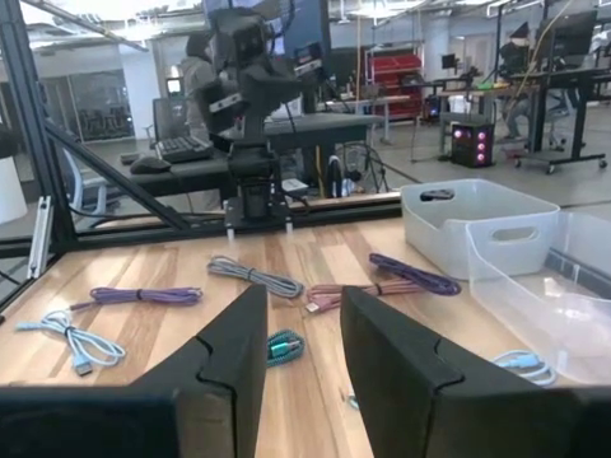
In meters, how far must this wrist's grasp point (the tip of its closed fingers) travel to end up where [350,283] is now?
0.453

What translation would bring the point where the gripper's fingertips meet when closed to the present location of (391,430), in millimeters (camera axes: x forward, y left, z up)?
(-33, -15, -16)

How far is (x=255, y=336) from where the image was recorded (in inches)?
3.05

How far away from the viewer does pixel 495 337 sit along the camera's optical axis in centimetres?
42.4

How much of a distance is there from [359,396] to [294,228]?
691 millimetres

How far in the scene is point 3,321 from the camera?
0.495m

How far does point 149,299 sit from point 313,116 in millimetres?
1106

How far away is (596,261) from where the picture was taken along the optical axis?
489mm

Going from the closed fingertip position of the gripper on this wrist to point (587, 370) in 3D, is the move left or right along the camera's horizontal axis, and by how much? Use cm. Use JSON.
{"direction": "right", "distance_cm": 22.4}

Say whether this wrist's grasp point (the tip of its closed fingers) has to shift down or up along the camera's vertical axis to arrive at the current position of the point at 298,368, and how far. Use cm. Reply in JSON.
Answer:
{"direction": "down", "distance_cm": 11.0}

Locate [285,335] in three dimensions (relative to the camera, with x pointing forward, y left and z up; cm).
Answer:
(41.3, 2.0, -10.5)

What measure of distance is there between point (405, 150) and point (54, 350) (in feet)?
15.682

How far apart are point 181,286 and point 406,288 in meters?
0.298

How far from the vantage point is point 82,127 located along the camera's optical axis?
413.9 centimetres

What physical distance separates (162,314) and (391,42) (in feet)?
16.298

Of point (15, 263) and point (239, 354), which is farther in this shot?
point (15, 263)

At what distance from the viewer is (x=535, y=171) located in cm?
432.6

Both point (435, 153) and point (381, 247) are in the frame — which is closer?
point (381, 247)

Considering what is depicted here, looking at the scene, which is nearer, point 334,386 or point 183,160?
point 334,386

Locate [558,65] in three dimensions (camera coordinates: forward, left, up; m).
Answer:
(4.269, -2.410, 1.570)

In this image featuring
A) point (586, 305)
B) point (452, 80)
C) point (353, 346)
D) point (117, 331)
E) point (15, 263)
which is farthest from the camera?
point (452, 80)

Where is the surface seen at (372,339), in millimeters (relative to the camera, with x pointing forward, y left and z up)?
(84, -13, -22)

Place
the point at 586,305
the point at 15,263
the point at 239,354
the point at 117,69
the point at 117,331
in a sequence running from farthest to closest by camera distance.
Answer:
the point at 117,69 → the point at 15,263 → the point at 117,331 → the point at 586,305 → the point at 239,354

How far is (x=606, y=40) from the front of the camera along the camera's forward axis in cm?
501.8

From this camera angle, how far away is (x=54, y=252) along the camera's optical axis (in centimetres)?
71.6

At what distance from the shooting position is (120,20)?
4.050 m

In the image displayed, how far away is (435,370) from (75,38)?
4.935 m
